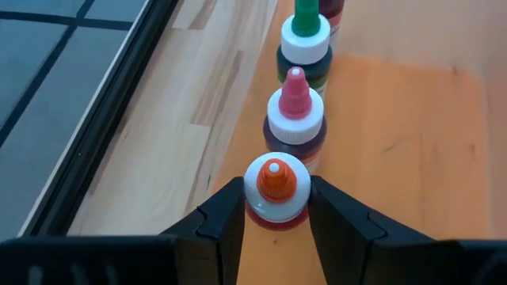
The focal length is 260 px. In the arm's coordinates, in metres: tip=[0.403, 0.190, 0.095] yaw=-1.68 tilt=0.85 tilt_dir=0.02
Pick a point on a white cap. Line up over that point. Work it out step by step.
White cap: pixel (272, 207)
Going straight down, the gripper lands at: (278, 189)
Offset right in the picture ≈ -0.002 m
Offset up in the picture ≈ -0.009 m
Picture right, in the arm's axes = (cos(yaw), sin(yaw)) = (cos(-1.68), sin(-1.68)) = (-0.109, -0.994)
Picture up, in the arm's axes = (-sin(yaw), cos(yaw)) = (0.994, -0.109)
Move = offset right × picture right + offset up × picture up = -0.002 × (-0.109, -0.994) + (-0.009) × (0.994, -0.109) = (-0.009, 0.003) m
Goal = tip + move = (0.403, 0.190) + (-0.009, 0.003) = (0.394, 0.193) m
Distance to move = √((-0.009)² + 0.003²) = 0.009 m
Lined up before the move (within 0.02 m)? 0.009 < 0.02, so yes
